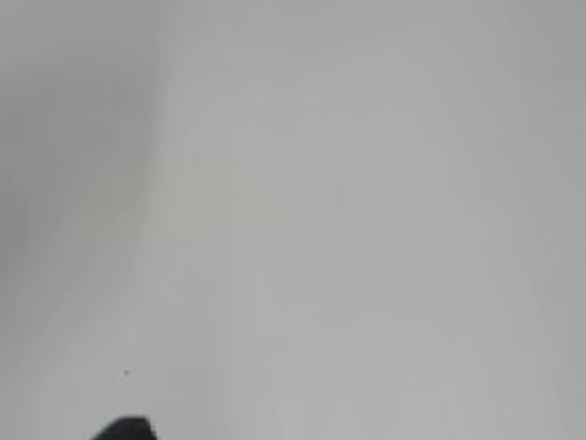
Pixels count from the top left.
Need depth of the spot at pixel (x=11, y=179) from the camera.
460 millimeters
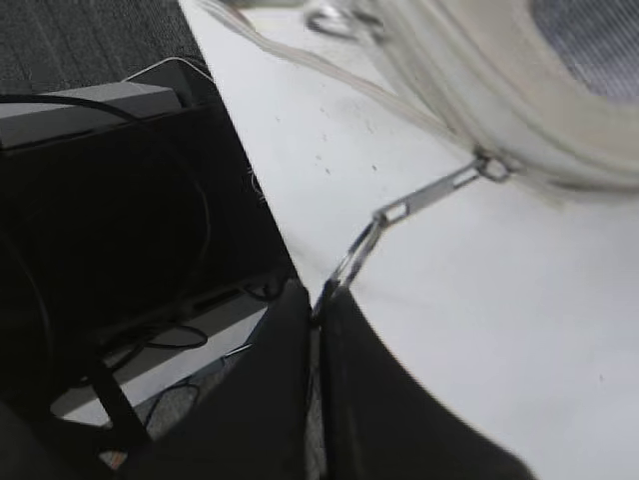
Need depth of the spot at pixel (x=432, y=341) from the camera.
256 millimeters
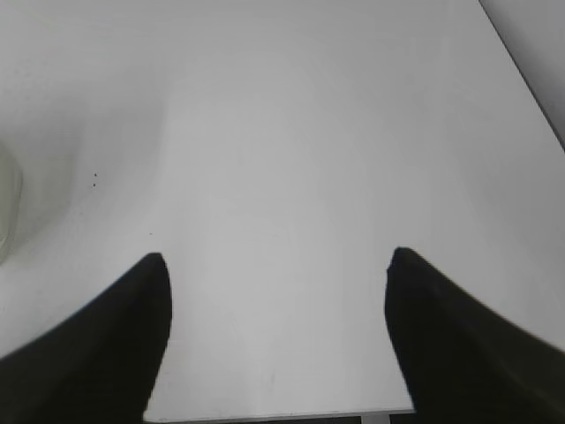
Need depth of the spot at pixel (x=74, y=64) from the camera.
506 millimeters
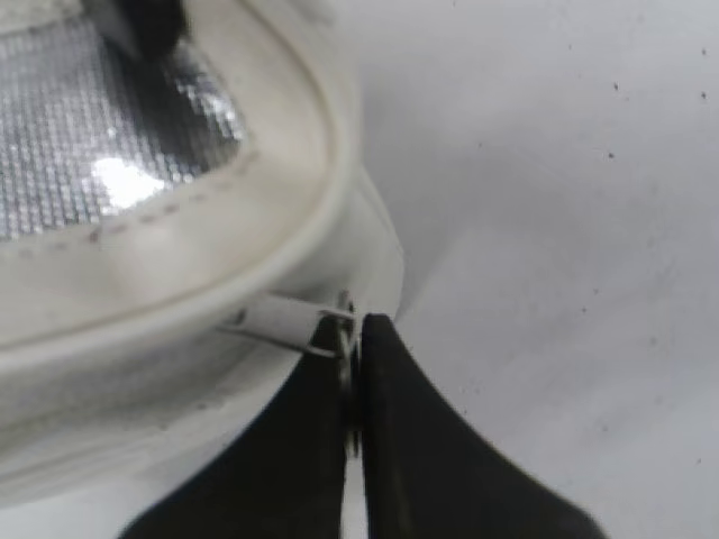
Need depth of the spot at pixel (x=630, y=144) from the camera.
183 millimeters
